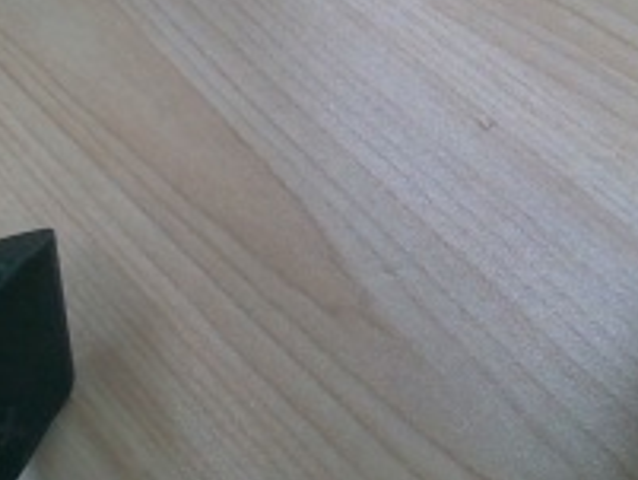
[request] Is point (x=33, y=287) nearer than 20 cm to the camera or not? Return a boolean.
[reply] true
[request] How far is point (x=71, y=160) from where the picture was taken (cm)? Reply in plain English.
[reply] Looks like 11.1 cm.
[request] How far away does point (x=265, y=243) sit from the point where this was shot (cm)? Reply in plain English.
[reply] 10.5 cm.
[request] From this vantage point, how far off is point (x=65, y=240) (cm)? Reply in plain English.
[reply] Looks like 10.6 cm.
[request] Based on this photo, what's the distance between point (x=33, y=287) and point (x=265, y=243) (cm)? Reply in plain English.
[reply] Looks like 3.8 cm.
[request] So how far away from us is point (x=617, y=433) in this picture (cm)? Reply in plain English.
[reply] That's 9.2 cm.
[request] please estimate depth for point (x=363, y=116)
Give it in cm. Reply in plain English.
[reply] 11.3 cm or so.
